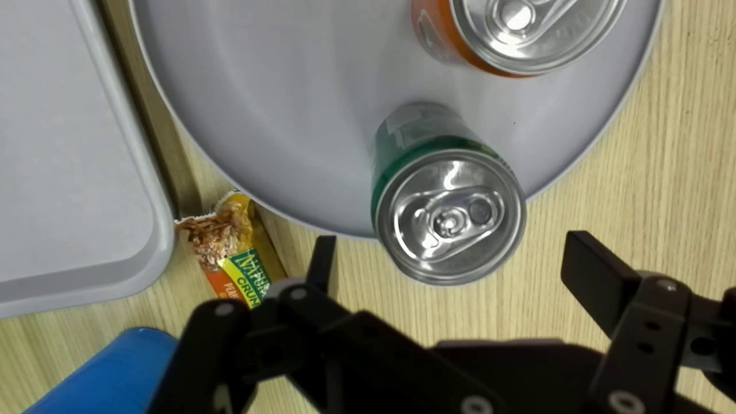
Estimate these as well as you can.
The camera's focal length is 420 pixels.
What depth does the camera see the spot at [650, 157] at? I'd say 25.0 cm.
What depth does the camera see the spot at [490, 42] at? I'd say 13.0 cm.
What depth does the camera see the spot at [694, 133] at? I'd say 24.5 cm.
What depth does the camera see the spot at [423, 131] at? I'd say 16.8 cm.
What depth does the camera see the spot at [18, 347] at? I'd say 30.9 cm.
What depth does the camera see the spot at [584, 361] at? I'd say 8.8 cm.
